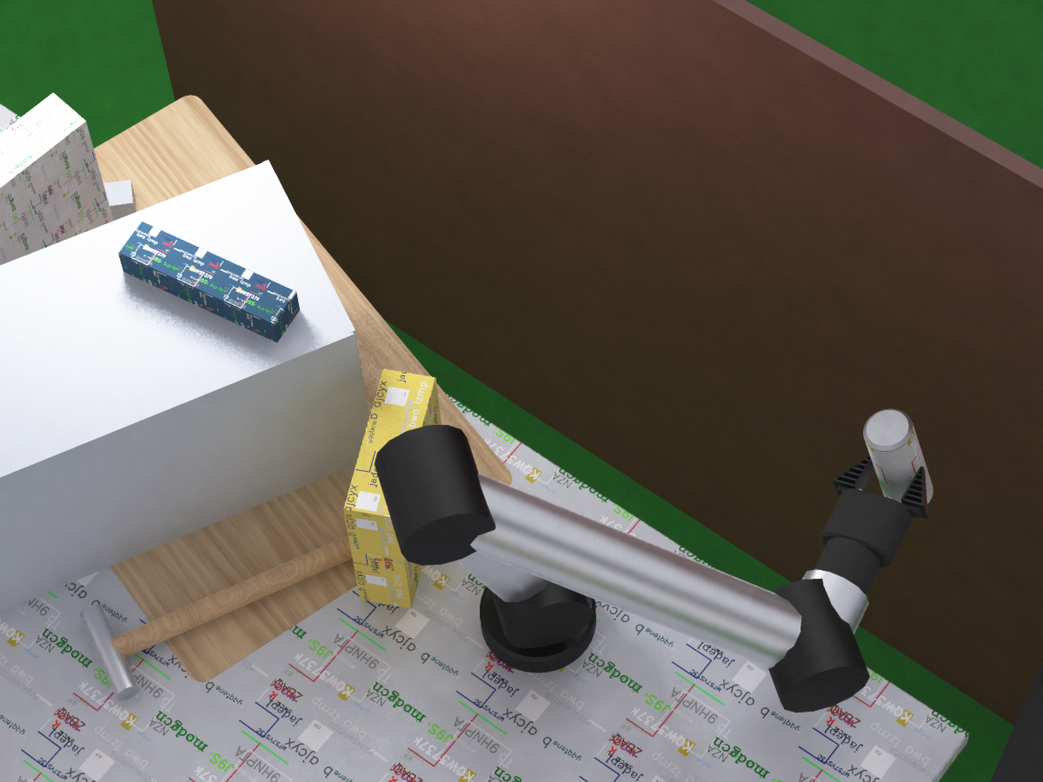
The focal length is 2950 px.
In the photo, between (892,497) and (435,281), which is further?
(435,281)

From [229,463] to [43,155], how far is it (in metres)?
0.399

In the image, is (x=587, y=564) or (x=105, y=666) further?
(x=105, y=666)

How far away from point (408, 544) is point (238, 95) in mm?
1320

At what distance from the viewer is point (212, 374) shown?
308.7 centimetres

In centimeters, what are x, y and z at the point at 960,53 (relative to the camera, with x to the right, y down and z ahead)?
(67.0, -51.5, 449.1)

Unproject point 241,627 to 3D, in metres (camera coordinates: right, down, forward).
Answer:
(-0.307, 0.260, 3.229)

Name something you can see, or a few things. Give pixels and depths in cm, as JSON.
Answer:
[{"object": "box", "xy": [209, 281], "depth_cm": 310.1}, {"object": "hammer", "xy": [197, 613], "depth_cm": 321.3}]

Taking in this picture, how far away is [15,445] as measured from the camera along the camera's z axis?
3.051 meters

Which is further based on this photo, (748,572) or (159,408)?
(748,572)

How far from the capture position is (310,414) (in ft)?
10.496

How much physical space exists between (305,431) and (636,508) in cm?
98.1

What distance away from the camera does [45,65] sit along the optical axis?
14.909ft

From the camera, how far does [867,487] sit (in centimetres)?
368.7

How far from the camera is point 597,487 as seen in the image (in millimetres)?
4131

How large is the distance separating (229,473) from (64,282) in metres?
0.277

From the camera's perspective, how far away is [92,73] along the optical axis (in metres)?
4.533

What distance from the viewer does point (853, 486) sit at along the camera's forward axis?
10.257 feet
